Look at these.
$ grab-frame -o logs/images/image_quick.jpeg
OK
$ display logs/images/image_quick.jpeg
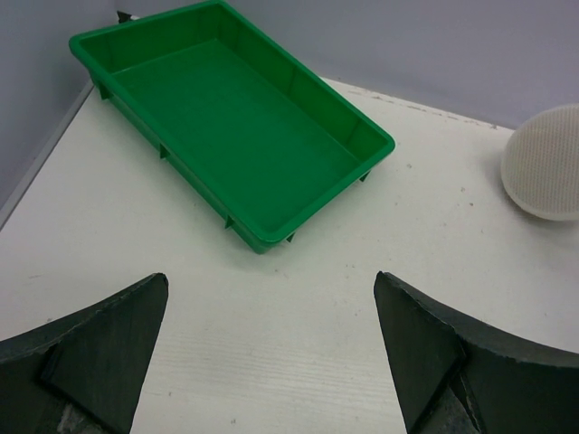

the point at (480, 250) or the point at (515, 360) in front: The point at (515, 360).
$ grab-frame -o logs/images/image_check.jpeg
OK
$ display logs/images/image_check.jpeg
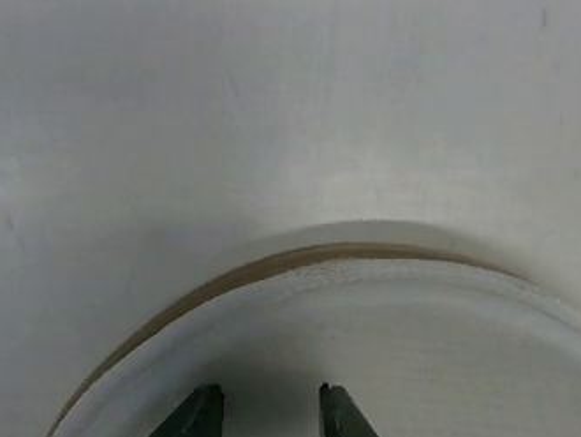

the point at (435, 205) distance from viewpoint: 15cm.
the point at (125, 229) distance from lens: 14cm.
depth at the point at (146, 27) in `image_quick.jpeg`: 49cm.
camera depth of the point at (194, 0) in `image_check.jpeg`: 13cm.
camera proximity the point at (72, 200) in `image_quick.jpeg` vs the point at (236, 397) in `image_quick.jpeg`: The point at (236, 397) in `image_quick.jpeg`.
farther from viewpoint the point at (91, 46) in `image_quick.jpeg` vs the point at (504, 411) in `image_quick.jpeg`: The point at (91, 46) in `image_quick.jpeg`.
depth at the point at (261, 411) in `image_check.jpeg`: 15cm.
